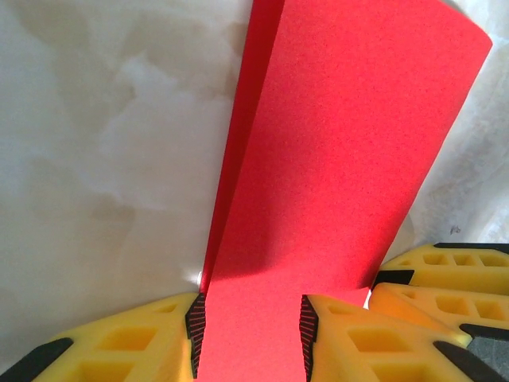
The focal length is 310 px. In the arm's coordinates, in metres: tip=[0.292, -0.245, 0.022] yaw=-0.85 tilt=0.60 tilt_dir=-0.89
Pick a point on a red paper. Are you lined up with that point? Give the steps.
Red paper: pixel (370, 77)
Spot straight below the gripper: (236, 290)
Gap right in the image ≈ 0.046 m
Gap up in the image ≈ 0.062 m
Image right, in the arm's axes = (cos(yaw), sin(yaw)) = (cos(-0.85), sin(-0.85)) = (0.660, -0.751)
Image up, in the arm's axes = (-sin(yaw), cos(yaw)) = (0.751, 0.660)
Move = gap right × image right + gap up × image up = 0.046 × (0.660, -0.751) + 0.062 × (0.751, 0.660) = (0.077, 0.006) m
Goal = tip + move = (0.292, -0.245) + (0.077, 0.006) = (0.369, -0.239) m
Length of the move = √(0.077² + 0.006²) = 0.077 m
Lined up (within 0.02 m)? 0.077 ≥ 0.02, so no
